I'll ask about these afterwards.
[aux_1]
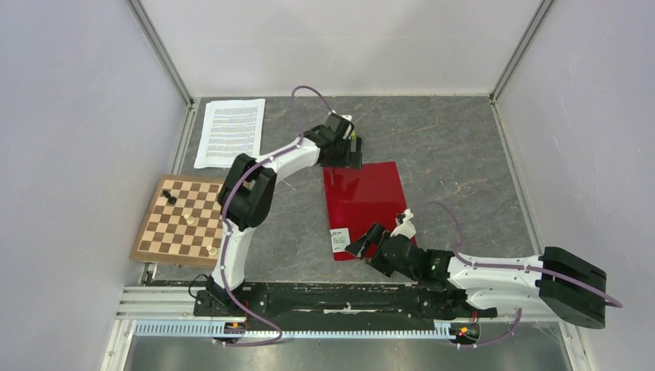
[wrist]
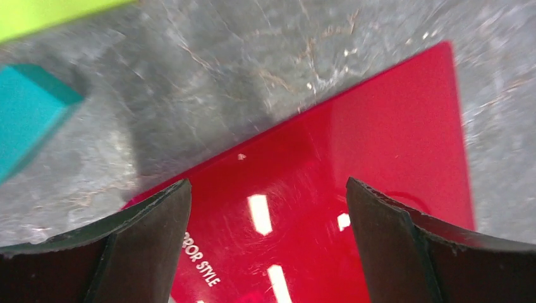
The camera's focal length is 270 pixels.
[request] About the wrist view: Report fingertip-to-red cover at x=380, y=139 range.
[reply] About 3.8 inches straight-line.
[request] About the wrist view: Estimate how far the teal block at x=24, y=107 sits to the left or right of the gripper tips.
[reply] 3.9 inches to the left to line up with the teal block at x=24, y=107.
